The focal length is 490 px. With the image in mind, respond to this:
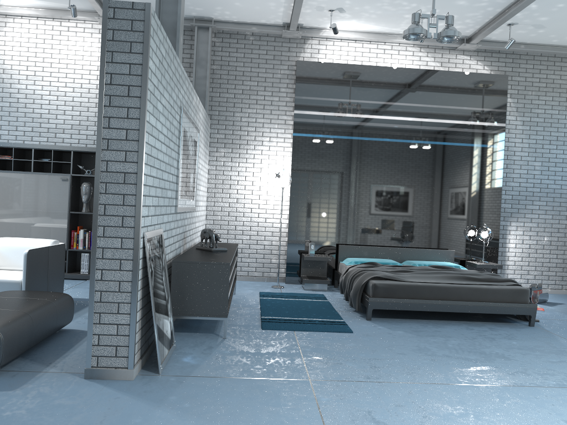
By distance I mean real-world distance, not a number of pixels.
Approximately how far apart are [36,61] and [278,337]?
234 inches

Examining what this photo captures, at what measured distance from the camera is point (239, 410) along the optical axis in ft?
9.38

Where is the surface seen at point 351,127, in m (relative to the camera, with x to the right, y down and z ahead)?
(1.07, -1.34, 7.71)

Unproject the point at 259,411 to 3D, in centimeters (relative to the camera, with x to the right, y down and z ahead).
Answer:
(-14, 116, 286)

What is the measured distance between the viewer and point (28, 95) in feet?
24.8

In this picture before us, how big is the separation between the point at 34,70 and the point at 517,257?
824 centimetres

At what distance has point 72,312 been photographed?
14.4 ft

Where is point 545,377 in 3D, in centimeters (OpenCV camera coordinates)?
(201, 126, 376)

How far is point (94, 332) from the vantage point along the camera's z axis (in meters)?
3.24

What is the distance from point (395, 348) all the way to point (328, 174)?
151 inches

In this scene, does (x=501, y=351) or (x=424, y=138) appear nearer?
(x=501, y=351)

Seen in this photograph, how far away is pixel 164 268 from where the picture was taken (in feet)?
12.9

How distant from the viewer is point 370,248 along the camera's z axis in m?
7.61

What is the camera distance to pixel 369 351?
4207 millimetres

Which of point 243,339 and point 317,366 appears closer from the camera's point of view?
point 317,366

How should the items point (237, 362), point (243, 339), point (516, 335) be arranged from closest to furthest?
point (237, 362), point (243, 339), point (516, 335)

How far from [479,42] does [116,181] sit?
665 cm

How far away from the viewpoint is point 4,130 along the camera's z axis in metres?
7.54

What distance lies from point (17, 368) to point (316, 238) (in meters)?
4.97

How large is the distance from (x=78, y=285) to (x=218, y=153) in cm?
283

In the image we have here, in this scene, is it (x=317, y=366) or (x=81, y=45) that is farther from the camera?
(x=81, y=45)

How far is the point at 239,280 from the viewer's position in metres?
7.78

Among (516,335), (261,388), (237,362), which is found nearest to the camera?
(261,388)
